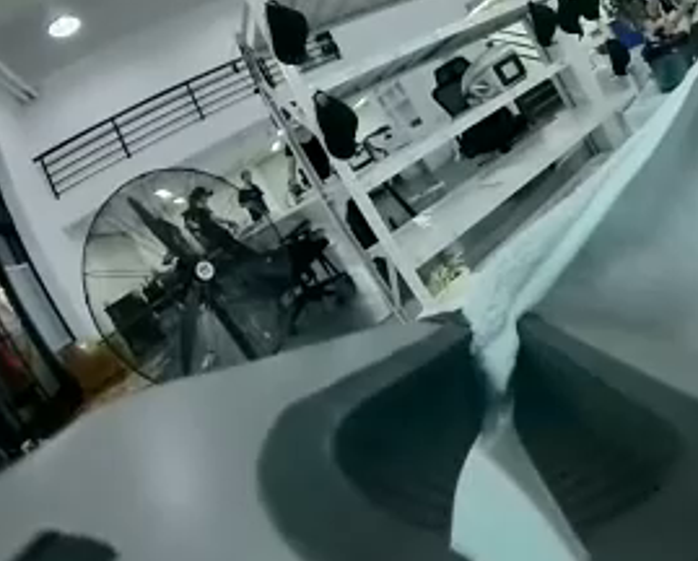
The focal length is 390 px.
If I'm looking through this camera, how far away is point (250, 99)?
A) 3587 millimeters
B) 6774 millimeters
B
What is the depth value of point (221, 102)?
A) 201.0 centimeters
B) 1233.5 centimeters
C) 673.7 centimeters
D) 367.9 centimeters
C
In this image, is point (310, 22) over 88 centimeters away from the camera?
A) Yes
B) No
A
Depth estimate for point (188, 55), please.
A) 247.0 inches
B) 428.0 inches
A
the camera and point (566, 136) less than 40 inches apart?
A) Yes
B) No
B
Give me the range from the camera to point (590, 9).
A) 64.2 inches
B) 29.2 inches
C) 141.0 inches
A
